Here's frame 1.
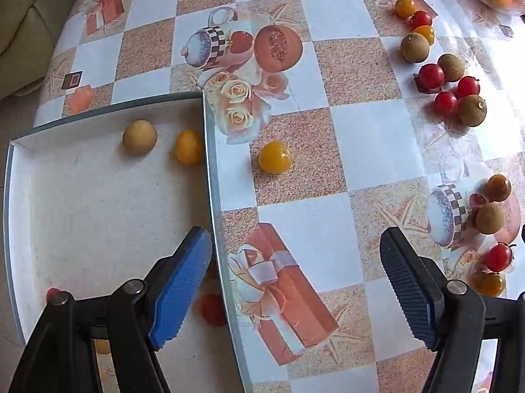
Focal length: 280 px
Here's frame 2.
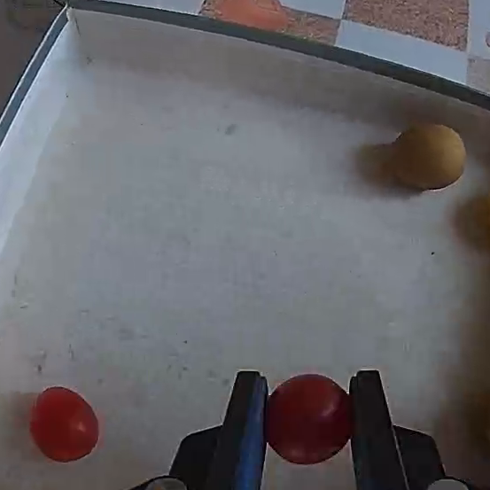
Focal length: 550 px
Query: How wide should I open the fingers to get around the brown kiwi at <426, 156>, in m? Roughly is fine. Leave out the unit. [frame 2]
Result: 0.03
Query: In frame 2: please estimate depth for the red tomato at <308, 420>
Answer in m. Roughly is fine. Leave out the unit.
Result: 0.11
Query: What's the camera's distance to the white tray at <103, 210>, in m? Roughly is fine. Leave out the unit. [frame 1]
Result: 0.18
